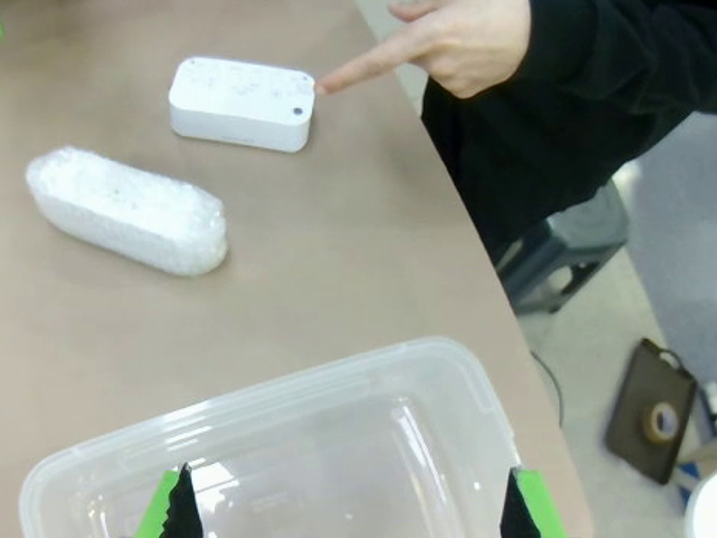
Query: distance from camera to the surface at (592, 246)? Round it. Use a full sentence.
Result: From the viewpoint of this photo, the surface at (592, 246) is 48 inches away.
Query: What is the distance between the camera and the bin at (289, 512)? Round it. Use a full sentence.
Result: Looking through the camera, the bin at (289, 512) is about 16 inches away.
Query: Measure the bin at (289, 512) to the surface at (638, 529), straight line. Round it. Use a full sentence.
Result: Measured point to point, the bin at (289, 512) and the surface at (638, 529) are 56 inches apart.
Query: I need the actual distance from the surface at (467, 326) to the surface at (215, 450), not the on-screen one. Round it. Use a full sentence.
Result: The distance separating the surface at (467, 326) and the surface at (215, 450) is roughly 10 inches.
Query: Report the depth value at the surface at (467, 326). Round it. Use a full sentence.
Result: Looking through the camera, the surface at (467, 326) is about 20 inches away.
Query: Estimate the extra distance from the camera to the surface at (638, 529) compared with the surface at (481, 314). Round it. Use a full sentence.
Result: Measured from the camera, the surface at (638, 529) sits behind the surface at (481, 314) by 34 inches.
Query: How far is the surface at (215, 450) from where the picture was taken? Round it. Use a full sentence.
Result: From where the picture was taken, the surface at (215, 450) is about 17 inches away.
